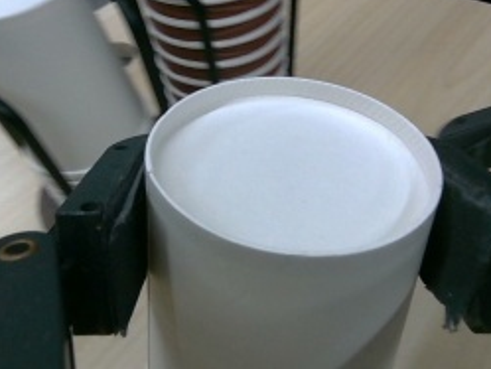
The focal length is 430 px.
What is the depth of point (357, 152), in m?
0.090
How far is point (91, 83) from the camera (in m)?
0.204
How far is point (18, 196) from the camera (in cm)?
29.7
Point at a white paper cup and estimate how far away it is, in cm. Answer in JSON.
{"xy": [296, 176], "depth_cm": 8.5}
